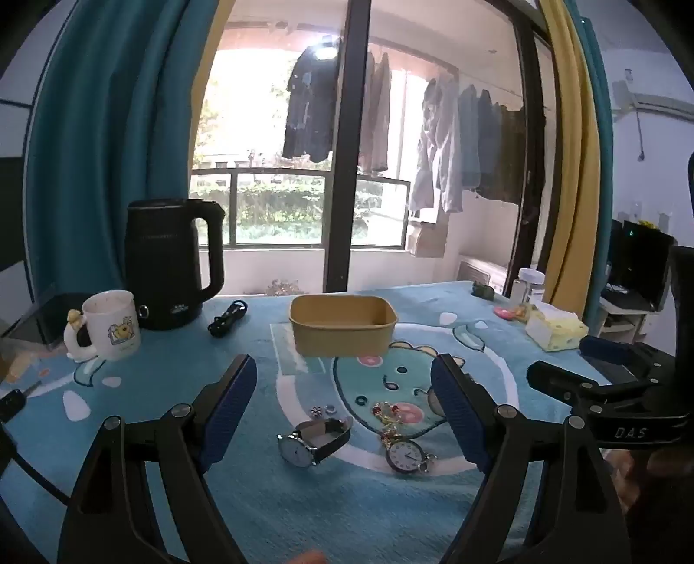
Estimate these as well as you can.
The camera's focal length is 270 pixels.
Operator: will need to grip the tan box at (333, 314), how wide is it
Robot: 14.6 cm, roughly.
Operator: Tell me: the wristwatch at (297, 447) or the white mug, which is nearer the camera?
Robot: The wristwatch sits closer.
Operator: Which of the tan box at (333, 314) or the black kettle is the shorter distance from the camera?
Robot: The black kettle is nearer.
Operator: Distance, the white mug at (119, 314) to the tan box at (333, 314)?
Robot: Around 36.2 cm, point to point.
